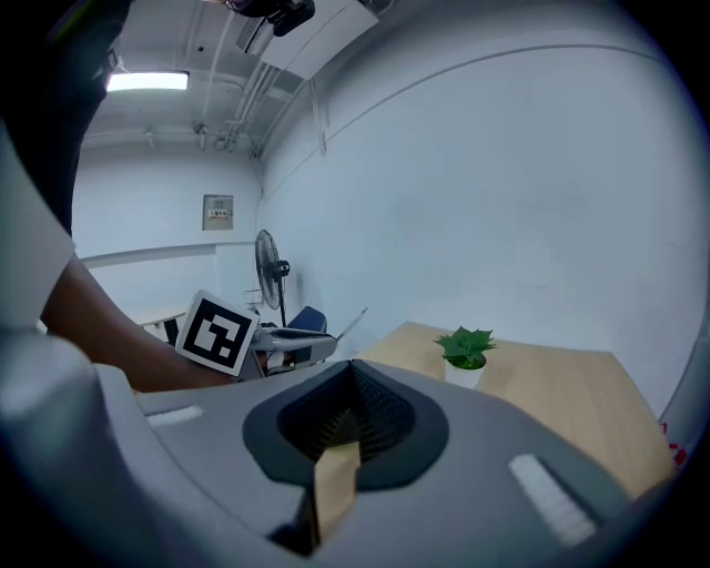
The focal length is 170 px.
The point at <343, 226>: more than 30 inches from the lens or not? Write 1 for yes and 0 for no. 1
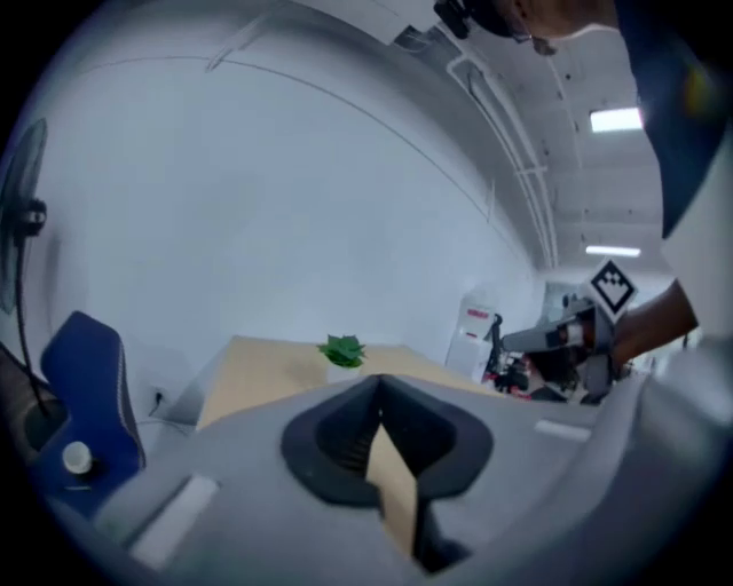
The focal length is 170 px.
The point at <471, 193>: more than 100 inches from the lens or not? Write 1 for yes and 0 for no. 0
